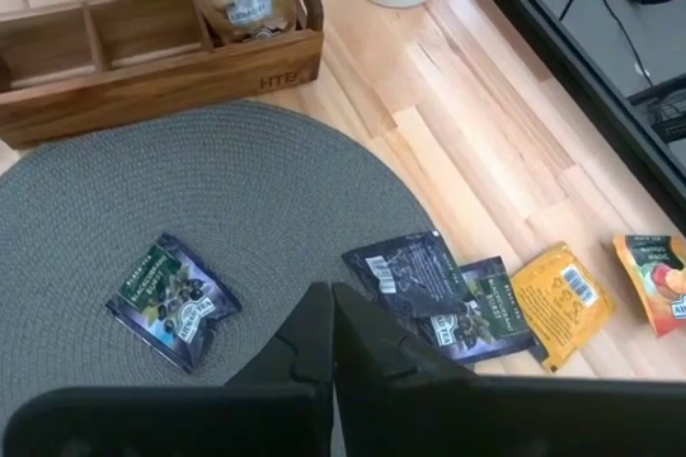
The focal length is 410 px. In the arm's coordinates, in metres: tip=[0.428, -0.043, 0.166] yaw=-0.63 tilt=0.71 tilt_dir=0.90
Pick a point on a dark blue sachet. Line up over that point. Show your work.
Dark blue sachet: pixel (173, 302)
Where the gripper would land: (300, 349)
Gap right in the image ≈ -0.082 m
Gap up in the image ≈ 0.027 m
Image right, in the arm's axes = (cos(yaw), sin(yaw)) = (cos(-0.63), sin(-0.63)) = (0.808, -0.589)
Image up, in the arm's axes = (-sin(yaw), cos(yaw)) = (0.589, 0.808)
Move = gap right · image right + gap up · image up = -0.082 · (0.808, -0.589) + 0.027 · (0.589, 0.808) = (-0.050, 0.070) m
Goal = tip + move = (0.428, -0.043) + (-0.050, 0.070) = (0.378, 0.027) m
Length of the move = √((-0.050)² + 0.070²) = 0.086 m
Lined up already (within 0.02 m)? 0.086 ≥ 0.02, so no
